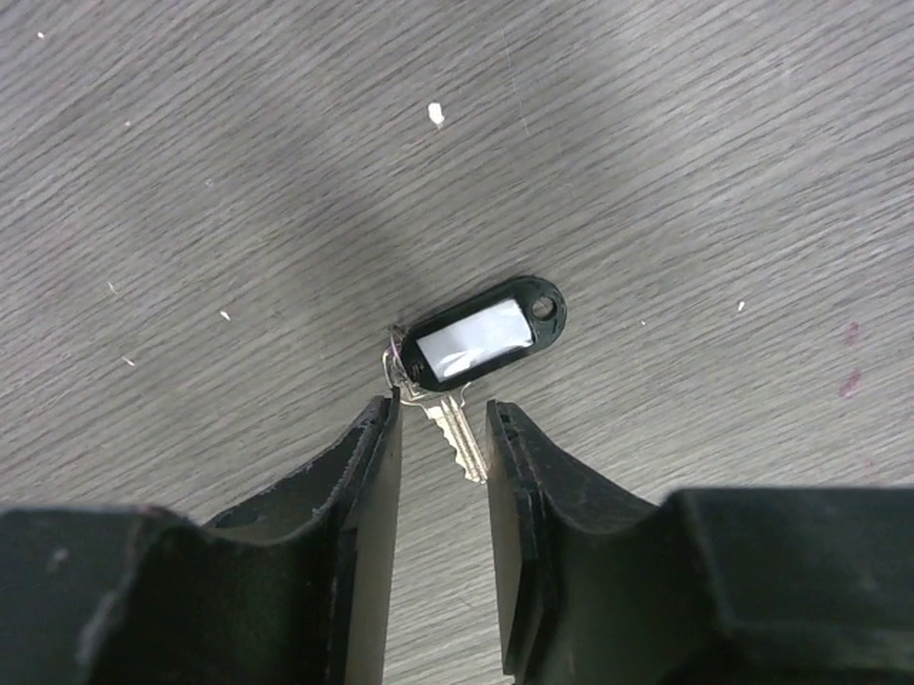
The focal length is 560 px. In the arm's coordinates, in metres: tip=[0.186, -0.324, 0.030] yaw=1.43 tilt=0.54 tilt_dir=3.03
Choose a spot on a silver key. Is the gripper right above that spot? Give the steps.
Silver key: at (456, 433)
Spot straight below the gripper: (446, 394)
Offset right in the image ≈ 0.002 m
Offset up in the image ≈ -0.015 m
Image right, in the arm's axes = (cos(yaw), sin(yaw)) = (cos(1.43), sin(1.43)) = (0.140, 0.990)
Image up, in the arm's axes = (-sin(yaw), cos(yaw)) = (-0.990, 0.140)
Move = offset right × image right + offset up × image up = 0.002 × (0.140, 0.990) + (-0.015) × (-0.990, 0.140) = (0.015, 0.000) m
Goal = tip + move = (0.186, -0.324) + (0.015, 0.000) = (0.201, -0.324) m
Distance to move = √(0.015² + 0.000²) = 0.015 m
Lined up (within 0.02 m)? 0.015 < 0.02, so yes
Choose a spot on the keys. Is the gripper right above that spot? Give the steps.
Keys: at (429, 386)
Spot straight below the gripper: (446, 394)
Offset right in the image ≈ -0.005 m
Offset up in the image ≈ 0.002 m
Image right, in the arm's axes = (cos(yaw), sin(yaw)) = (cos(1.43), sin(1.43)) = (0.140, 0.990)
Image up, in the arm's axes = (-sin(yaw), cos(yaw)) = (-0.990, 0.140)
Move = offset right × image right + offset up × image up = -0.005 × (0.140, 0.990) + 0.002 × (-0.990, 0.140) = (-0.003, -0.005) m
Goal = tip + move = (0.186, -0.324) + (-0.003, -0.005) = (0.183, -0.329) m
Distance to move = √((-0.003)² + (-0.005)²) = 0.006 m
Lined up (within 0.02 m)? 0.006 < 0.02, so yes
